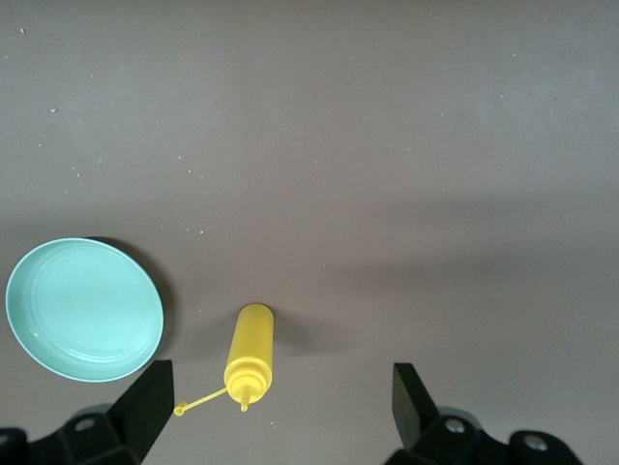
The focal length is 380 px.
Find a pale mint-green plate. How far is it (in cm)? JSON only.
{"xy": [84, 310], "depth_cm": 49.7}
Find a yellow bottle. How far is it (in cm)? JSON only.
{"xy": [248, 375], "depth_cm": 35.4}
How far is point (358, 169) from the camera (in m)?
0.456
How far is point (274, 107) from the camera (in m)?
0.440
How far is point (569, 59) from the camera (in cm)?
42.9
